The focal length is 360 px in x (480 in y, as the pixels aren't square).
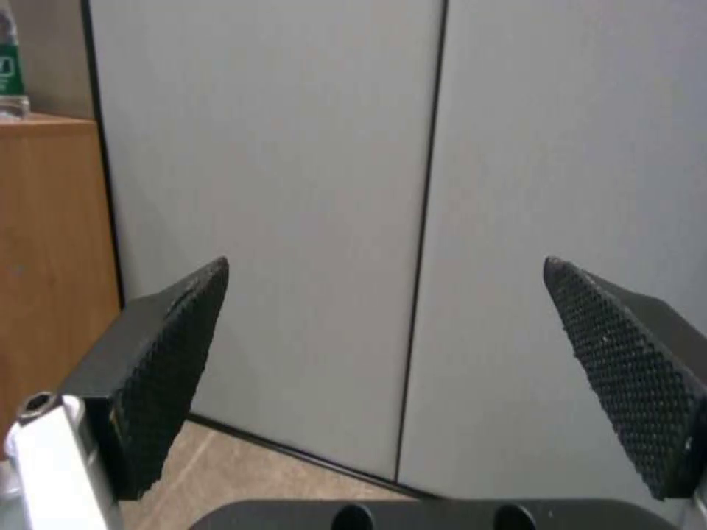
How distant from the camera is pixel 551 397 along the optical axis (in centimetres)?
52.1

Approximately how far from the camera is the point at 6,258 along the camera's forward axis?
0.479m

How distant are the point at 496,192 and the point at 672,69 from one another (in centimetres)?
19.6

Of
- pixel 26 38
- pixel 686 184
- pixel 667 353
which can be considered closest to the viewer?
pixel 667 353

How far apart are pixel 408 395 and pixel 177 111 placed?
0.491 metres

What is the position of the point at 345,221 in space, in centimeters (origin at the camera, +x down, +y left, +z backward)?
(-4.4, 1.6, -52.6)

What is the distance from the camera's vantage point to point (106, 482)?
0.069 m

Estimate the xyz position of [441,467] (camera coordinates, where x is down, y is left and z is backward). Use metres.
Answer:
(0.263, -0.145, -0.607)

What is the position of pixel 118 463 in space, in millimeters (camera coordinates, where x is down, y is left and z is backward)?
(31, 49, -72)

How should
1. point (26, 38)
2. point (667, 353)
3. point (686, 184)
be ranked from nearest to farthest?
point (667, 353) → point (686, 184) → point (26, 38)

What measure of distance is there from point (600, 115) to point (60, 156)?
0.728 m

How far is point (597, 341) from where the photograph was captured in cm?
9.3

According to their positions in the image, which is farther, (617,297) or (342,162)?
(342,162)

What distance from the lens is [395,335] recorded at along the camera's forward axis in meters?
0.560

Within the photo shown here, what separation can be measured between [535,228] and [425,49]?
0.220m

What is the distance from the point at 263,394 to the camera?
0.651 meters

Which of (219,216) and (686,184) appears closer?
(686,184)

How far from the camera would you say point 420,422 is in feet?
1.939

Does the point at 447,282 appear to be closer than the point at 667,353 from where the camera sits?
No

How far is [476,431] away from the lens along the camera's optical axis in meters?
0.570

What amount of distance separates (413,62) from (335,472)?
525 millimetres

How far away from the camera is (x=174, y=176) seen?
57.1 centimetres

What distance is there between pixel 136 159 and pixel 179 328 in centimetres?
59.6
